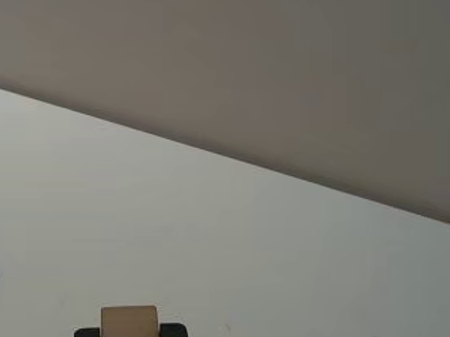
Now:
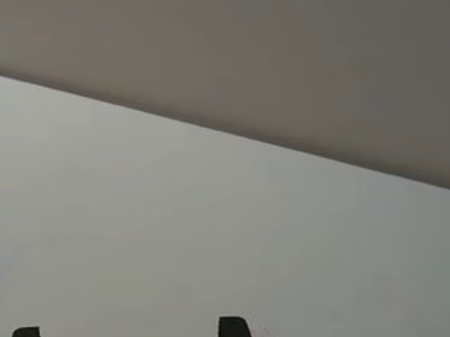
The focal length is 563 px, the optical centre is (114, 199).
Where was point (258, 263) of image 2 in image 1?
[237, 281]
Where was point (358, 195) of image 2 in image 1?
[337, 218]
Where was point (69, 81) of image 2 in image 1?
[68, 97]
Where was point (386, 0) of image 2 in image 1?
[369, 36]
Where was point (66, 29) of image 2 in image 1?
[67, 48]
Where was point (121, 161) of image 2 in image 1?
[114, 178]
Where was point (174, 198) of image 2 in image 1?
[162, 215]
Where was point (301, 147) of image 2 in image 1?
[286, 169]
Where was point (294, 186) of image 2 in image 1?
[276, 208]
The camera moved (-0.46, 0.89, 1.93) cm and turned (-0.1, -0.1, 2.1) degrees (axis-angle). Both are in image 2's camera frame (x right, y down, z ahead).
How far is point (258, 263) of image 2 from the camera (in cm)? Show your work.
In image 1: (237, 281)
Lens distortion: small
With the camera's turn undone = (237, 281) rotated by (0.1, 0.1, -2.1) degrees = (241, 275)
Parallax in x = 241 - 258 = -17 px
Pixels from centre = 241 - 114 = 127 px
Depth = (focal length * move right - pixels from centre * move ahead) / parallax = (563 * (-0.46) - 127 * 1.93) / (-17) = (-258.98 - 245.11) / (-17) = -504.09 / (-17) = 29.7 cm
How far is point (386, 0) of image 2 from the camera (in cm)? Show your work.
In image 1: (369, 36)
Lens distortion: small
With the camera's turn undone = (369, 36) rotated by (0.1, 0.1, -2.1) degrees = (364, 26)
Parallax in y = 26 - 0 = 26 px
Pixels from centre = 26 - 199 = -173 px
Depth = (focal length * move down - pixels from centre * move ahead) / parallax = (563 * 0.89 - (-173) * 1.93) / 26 = (501.07 - (-333.89)) / 26 = 834.96 / 26 = 32.1 cm
